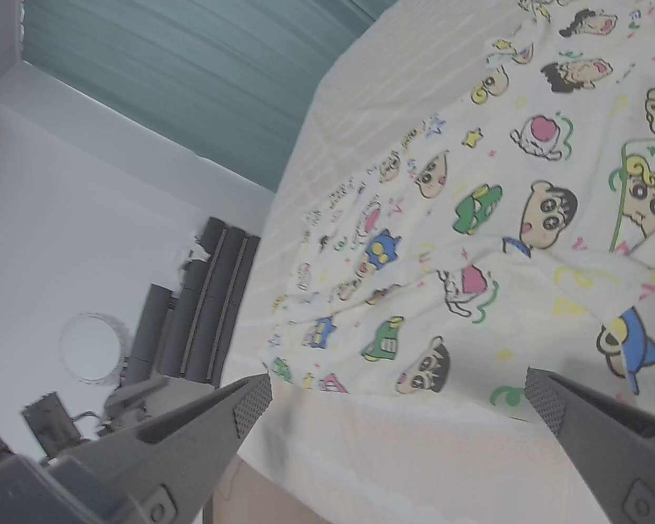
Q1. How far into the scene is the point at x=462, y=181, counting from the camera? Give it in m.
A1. Roughly 0.219 metres.

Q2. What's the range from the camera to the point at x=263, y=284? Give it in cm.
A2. The depth is 62.3 centimetres.

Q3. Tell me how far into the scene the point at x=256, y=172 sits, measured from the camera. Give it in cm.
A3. That's 231.7 centimetres.

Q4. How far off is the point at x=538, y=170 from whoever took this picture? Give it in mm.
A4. Around 152 millimetres.

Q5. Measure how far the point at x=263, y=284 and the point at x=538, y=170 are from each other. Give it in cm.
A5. Best guess: 56.8 centimetres.

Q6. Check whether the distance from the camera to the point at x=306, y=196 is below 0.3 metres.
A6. nope

